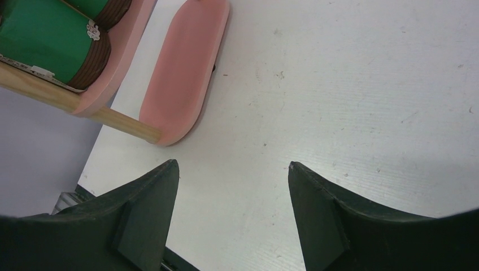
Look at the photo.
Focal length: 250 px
[request] What's the left-right separation from the fingertips to the wooden post? Answer in inches. No need to be exact. Use a full sentence.
[reply] To be in line with the wooden post, the fingertips should slide 11 inches left.
[request] Along the tool's pointing axis, how far past the tip is the wooden post? Answer in inches. No need to be exact. Use a full sentence.
[reply] The along-axis distance from the fingertips to the wooden post works out to 7 inches.
